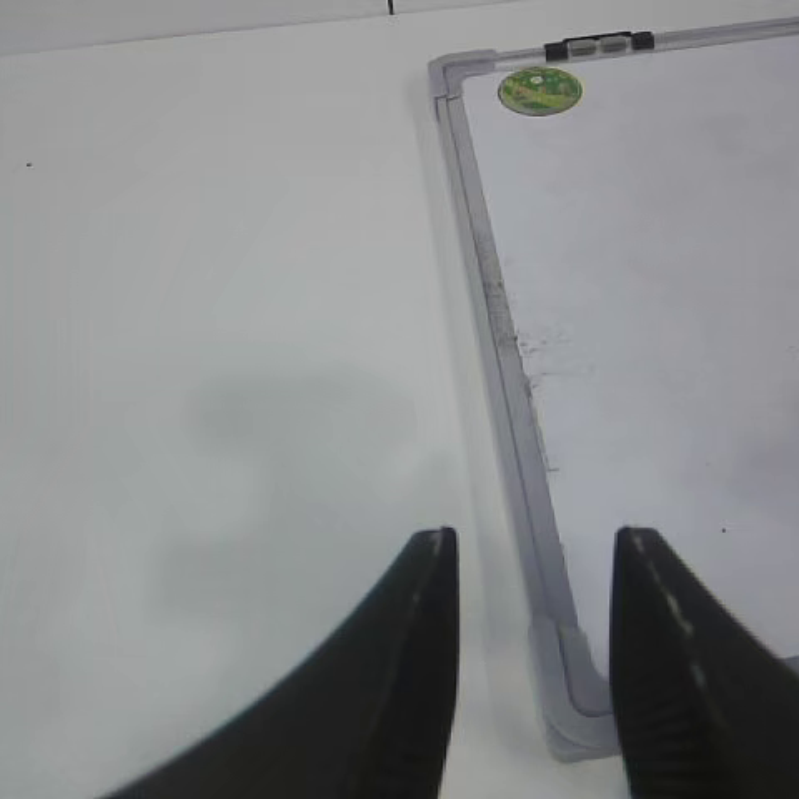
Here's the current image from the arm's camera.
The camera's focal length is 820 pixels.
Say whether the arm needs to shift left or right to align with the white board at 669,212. right
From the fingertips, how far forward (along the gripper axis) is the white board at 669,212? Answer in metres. 0.368
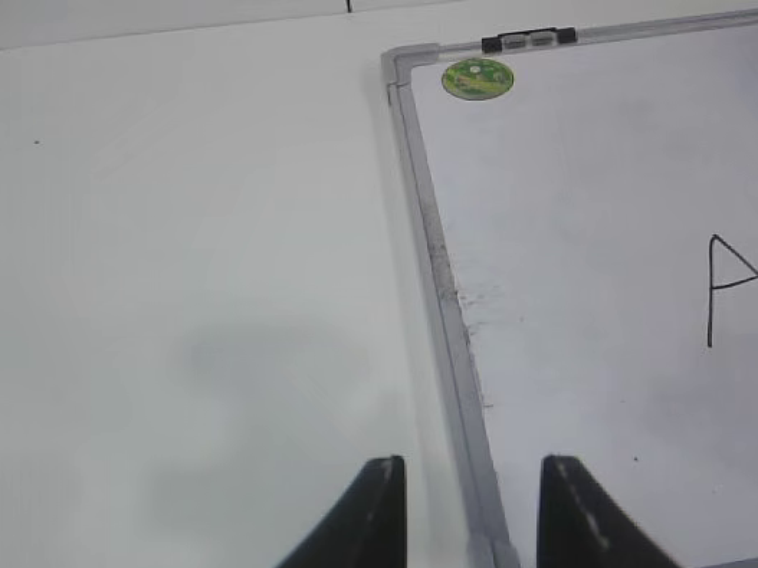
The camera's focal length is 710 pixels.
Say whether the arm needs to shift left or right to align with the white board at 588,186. right
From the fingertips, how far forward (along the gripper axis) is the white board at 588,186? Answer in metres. 0.366
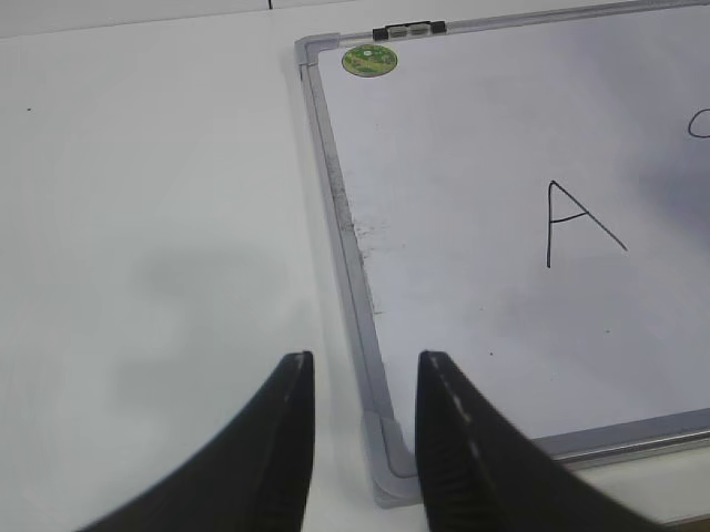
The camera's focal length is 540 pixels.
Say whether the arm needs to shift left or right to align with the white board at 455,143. right
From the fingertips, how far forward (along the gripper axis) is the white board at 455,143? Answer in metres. 0.365
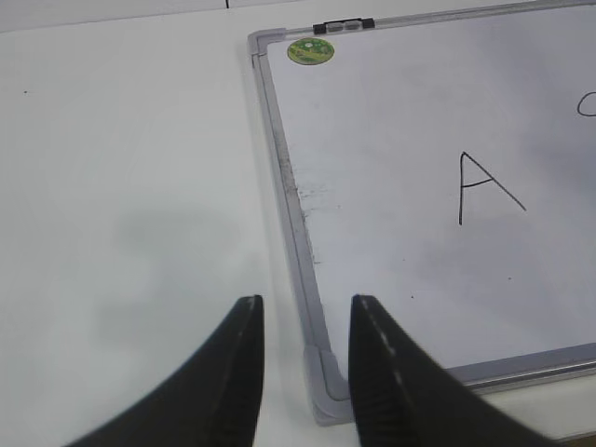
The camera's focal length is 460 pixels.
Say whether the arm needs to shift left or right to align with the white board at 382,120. right
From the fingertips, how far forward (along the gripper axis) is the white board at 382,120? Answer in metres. 0.367
